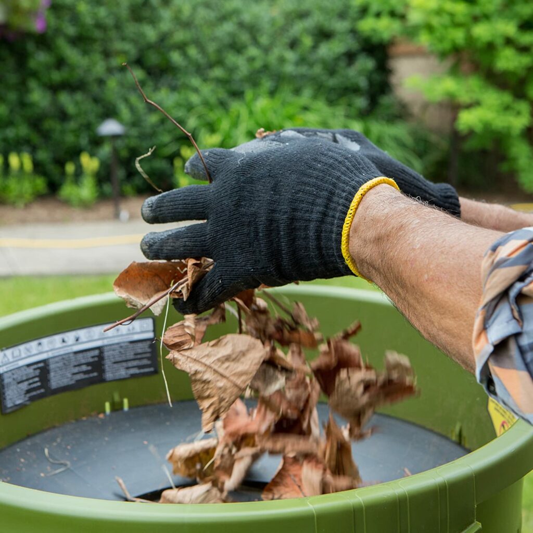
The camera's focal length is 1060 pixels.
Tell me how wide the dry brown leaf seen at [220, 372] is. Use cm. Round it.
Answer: Around 7 cm across.
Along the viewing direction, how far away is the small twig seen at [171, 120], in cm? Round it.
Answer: 96 cm from the camera.
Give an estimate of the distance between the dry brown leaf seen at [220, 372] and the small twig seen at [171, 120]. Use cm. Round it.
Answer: 23 cm or so.
